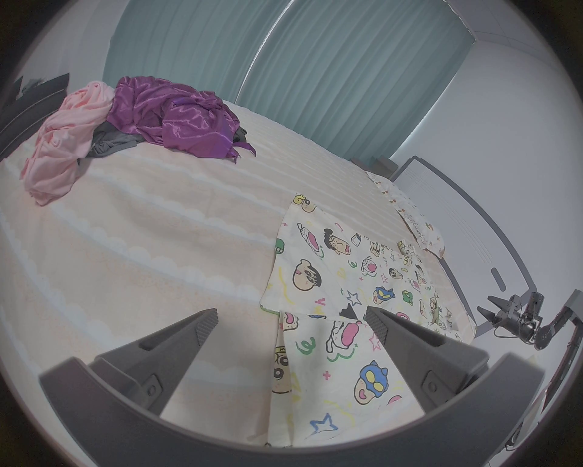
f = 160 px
- depth at the point at [434, 221]: 922 mm
- closer to camera (the point at [319, 124] vs the point at [295, 208]): The point at [295, 208]
- the point at [391, 112] depth from viewpoint: 1150 mm
